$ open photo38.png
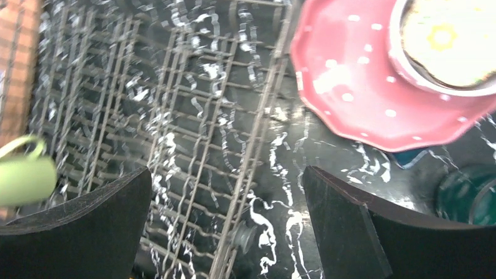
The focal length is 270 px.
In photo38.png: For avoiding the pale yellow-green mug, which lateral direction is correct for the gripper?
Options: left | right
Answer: right
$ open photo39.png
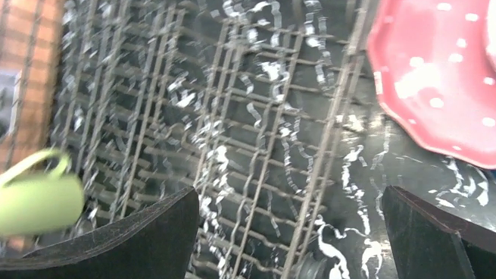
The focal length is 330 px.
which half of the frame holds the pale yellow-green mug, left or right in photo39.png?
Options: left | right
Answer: left
